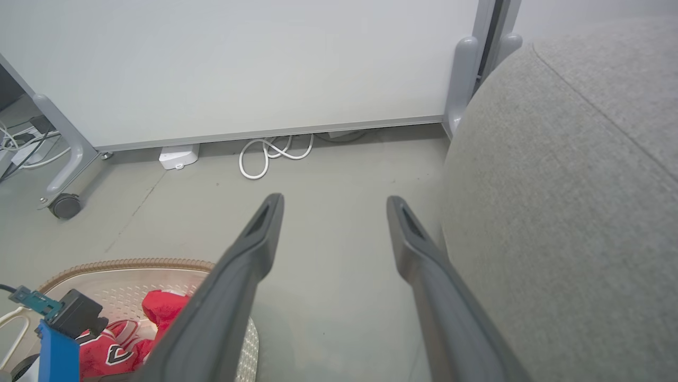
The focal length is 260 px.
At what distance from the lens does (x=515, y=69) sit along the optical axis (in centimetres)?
21.2

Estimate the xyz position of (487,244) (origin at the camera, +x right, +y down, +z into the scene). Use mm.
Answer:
(122, 45, 207)

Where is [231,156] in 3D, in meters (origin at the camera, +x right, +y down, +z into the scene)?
(-0.285, -0.089, 0.700)

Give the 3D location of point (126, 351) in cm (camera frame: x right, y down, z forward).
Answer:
(-25.9, 20.1, 30.5)

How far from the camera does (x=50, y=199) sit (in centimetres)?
57.7

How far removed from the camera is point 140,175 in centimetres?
69.3

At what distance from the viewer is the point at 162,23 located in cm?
45.6

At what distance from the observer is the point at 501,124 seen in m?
0.202

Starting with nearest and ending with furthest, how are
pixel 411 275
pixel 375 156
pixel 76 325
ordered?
pixel 411 275
pixel 76 325
pixel 375 156

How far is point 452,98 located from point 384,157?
0.194 metres

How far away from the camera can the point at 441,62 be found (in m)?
0.499

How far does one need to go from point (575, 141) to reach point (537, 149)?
22mm

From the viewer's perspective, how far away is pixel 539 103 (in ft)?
0.569

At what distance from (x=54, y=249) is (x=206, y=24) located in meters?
0.601

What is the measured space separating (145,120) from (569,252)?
78.2 centimetres

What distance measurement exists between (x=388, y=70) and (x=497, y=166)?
0.386m

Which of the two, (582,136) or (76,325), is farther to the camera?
(76,325)

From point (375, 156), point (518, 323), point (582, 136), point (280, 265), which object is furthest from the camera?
point (375, 156)

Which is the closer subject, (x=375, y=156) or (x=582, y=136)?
(x=582, y=136)

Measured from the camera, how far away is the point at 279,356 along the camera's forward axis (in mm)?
368

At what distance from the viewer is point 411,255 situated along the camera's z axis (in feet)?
0.257

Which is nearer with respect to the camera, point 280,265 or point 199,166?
point 280,265

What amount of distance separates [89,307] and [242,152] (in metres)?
0.519
